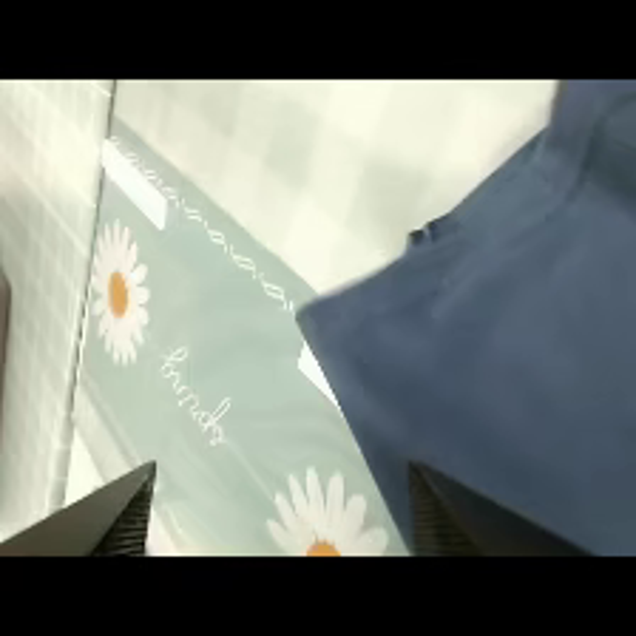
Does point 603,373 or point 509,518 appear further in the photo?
point 603,373

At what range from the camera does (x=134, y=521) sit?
17.5 centimetres

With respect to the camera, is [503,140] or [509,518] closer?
[509,518]

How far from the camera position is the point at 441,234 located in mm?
257

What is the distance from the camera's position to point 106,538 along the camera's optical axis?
0.153 metres

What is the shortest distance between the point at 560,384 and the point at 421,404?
0.062 meters

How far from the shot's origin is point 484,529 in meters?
0.146

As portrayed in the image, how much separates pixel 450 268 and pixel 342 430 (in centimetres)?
10.6

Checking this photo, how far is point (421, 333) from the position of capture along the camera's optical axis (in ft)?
0.878

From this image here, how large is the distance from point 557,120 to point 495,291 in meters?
0.060

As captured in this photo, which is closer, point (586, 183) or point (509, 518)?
point (509, 518)

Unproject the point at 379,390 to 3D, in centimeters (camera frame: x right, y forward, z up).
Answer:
(4.6, 29.0, -1.7)

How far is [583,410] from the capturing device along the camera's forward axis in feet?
0.713

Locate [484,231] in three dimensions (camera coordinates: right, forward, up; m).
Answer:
(0.077, 0.242, 0.045)

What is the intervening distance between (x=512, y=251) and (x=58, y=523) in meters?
0.176

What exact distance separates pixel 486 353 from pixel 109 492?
0.149 m

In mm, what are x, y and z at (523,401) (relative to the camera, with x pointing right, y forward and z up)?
(89, 234, -17)

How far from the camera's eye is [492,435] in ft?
0.805

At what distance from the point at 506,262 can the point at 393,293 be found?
0.056 meters

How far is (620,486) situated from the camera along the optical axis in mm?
211

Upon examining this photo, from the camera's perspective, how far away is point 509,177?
23.0 cm
